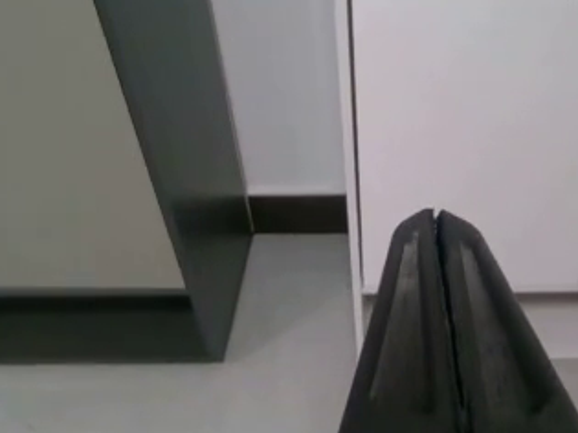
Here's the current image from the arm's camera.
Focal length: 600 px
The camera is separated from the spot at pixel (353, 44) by 0.424 metres.
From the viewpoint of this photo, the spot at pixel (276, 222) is 0.828 metres away.
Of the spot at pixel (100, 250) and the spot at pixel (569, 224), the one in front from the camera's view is the spot at pixel (569, 224).
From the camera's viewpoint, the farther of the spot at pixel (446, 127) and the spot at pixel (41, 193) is the spot at pixel (41, 193).
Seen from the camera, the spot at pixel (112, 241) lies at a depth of 0.566 metres.
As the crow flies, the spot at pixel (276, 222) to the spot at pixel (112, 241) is 0.297 metres.
